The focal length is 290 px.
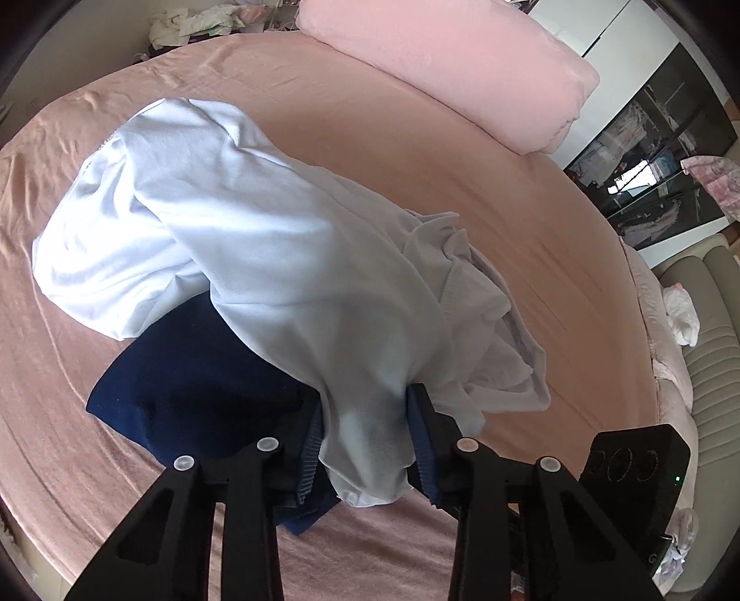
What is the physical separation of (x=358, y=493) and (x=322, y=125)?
36.0 centimetres

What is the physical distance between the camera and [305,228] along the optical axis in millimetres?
98

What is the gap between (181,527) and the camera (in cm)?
3.7

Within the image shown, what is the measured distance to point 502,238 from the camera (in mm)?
318

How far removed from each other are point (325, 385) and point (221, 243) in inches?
2.60

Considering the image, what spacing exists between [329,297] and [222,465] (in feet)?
0.21

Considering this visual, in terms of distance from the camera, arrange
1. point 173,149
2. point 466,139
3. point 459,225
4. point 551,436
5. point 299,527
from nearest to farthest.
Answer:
point 173,149 < point 299,527 < point 551,436 < point 459,225 < point 466,139

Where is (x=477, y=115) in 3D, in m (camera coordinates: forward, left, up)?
(0.475, -0.246, 0.444)

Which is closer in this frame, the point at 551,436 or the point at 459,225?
the point at 551,436

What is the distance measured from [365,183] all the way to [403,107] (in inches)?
11.08

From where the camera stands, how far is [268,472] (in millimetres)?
62

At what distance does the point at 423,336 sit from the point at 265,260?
0.217ft

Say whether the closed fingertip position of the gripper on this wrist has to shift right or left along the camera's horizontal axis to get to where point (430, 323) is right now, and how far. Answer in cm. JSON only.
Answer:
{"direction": "right", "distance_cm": 2.7}

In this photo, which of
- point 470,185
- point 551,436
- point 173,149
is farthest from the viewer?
point 470,185

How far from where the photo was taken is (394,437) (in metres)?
0.10

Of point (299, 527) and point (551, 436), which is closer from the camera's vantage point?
point (299, 527)

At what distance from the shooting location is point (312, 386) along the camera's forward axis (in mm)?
99

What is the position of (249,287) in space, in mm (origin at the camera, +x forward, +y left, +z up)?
(96, 41, 11)

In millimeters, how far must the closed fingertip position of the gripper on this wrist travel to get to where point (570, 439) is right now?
265

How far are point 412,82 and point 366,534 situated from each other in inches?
28.79

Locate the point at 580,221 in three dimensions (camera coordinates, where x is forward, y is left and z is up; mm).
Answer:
(530, -532, 242)

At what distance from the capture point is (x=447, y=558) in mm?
139

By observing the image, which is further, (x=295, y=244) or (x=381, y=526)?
(x=381, y=526)

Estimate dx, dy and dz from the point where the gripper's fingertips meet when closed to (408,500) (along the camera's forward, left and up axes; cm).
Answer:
(1.9, -2.7, -7.7)

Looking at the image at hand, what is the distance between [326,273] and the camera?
3.91 inches

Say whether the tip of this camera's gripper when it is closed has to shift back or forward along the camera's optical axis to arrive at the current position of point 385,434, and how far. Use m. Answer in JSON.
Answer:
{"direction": "back", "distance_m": 0.028}

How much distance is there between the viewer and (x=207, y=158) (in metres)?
0.10
